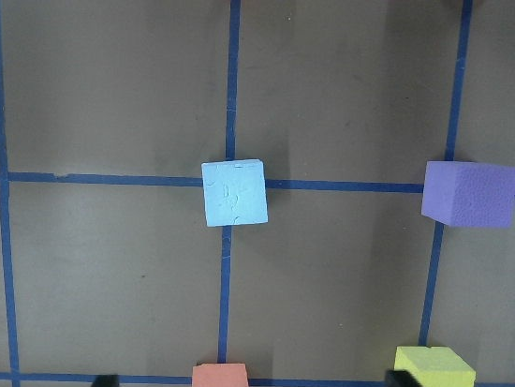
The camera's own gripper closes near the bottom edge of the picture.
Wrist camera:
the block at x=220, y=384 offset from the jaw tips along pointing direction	0.30 m
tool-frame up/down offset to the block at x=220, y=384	down: 0.15 m
